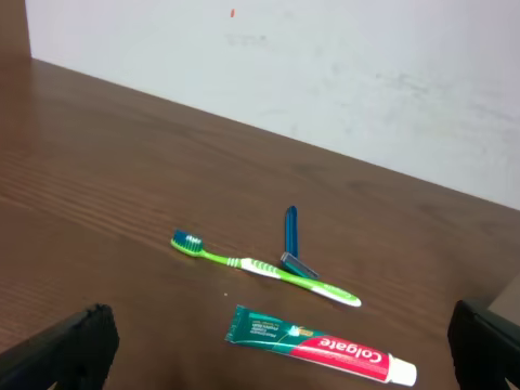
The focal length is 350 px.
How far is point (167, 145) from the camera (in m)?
0.491
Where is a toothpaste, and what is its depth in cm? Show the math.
Location: (258, 330)
Endpoints: (319, 363), (328, 335)
Apparent span = sqrt((328 - 319)^2 + (363 - 335)^2) = 29 px
Real span ≈ 2.2 cm
Distance from the camera = focal length * real span / apparent span = 350 * 2.2 / 29 = 26.6 cm
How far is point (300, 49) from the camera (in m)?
0.543
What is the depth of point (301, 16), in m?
0.521
